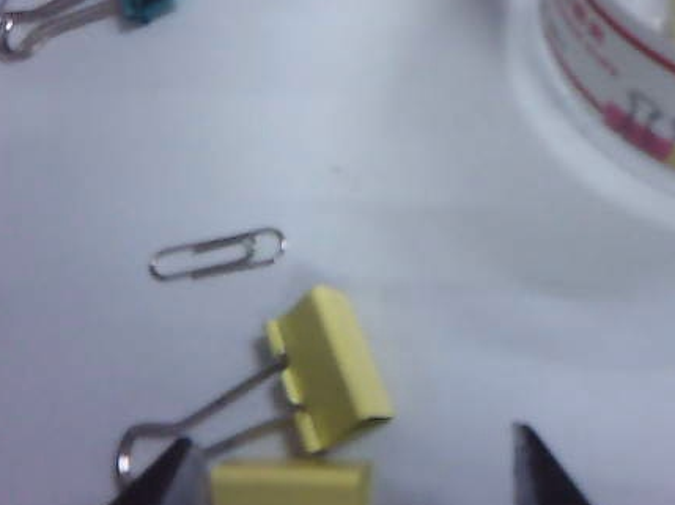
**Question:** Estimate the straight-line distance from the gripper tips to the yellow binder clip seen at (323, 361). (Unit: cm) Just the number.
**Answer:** 3

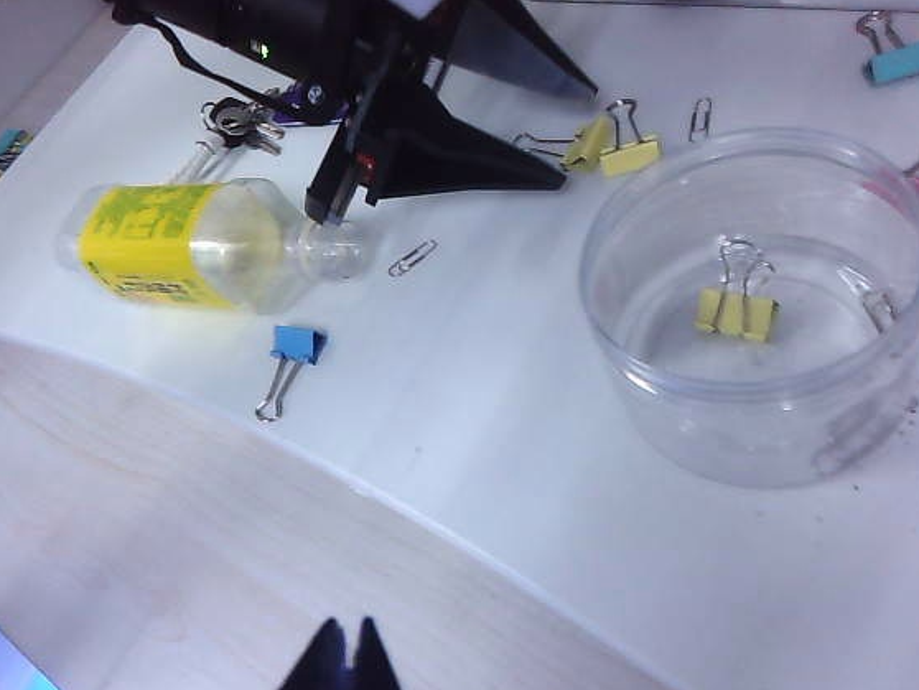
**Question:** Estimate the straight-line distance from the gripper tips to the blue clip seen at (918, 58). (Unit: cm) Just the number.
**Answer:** 33

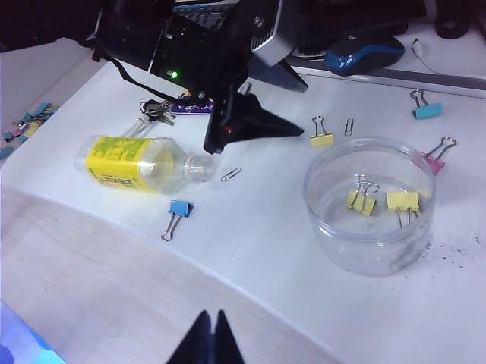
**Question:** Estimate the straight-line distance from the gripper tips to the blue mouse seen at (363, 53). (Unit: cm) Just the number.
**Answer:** 40

